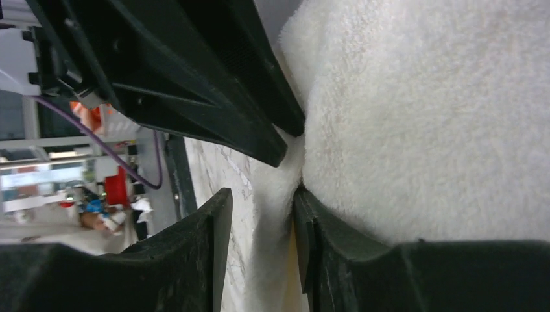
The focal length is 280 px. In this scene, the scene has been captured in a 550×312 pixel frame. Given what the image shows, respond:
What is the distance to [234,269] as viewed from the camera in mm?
268

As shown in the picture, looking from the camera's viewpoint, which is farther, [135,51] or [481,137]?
[135,51]

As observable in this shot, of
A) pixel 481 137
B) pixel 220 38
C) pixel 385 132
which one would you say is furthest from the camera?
pixel 220 38

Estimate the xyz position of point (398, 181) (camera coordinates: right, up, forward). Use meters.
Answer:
(0.044, -0.009, 0.102)

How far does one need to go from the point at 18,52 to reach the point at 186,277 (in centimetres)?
38.3

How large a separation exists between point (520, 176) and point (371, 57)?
5.9 centimetres

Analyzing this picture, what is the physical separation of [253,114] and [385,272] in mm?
89

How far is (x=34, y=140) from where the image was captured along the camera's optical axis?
2070 mm

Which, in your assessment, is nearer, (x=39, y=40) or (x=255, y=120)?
(x=255, y=120)

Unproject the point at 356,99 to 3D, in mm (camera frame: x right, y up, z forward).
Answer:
(31, 23, 110)

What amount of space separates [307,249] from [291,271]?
62 millimetres

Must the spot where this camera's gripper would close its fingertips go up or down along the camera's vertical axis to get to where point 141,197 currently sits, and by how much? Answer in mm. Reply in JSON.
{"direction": "down", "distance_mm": 90}

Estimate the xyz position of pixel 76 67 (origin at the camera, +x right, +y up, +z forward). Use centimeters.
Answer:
(-8.9, 4.0, 12.4)

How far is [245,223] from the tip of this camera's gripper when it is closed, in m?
0.09

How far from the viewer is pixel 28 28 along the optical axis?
313 mm

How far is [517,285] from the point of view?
1.21 inches

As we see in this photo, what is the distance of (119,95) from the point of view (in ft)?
0.42

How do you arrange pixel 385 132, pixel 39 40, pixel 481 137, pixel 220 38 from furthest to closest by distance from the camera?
1. pixel 39 40
2. pixel 220 38
3. pixel 385 132
4. pixel 481 137

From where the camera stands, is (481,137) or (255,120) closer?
(481,137)

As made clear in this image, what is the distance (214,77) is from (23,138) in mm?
2708

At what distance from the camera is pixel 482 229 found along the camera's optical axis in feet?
0.27

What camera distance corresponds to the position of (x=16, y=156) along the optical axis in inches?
88.98

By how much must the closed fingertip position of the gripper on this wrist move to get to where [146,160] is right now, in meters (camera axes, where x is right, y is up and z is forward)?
(-0.323, 0.011, 0.557)

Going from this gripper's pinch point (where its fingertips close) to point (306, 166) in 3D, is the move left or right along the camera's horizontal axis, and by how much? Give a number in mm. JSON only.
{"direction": "right", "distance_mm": 20}

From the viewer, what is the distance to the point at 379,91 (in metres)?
0.10

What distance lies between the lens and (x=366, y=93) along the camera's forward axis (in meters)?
0.11

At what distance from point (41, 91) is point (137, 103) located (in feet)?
0.95
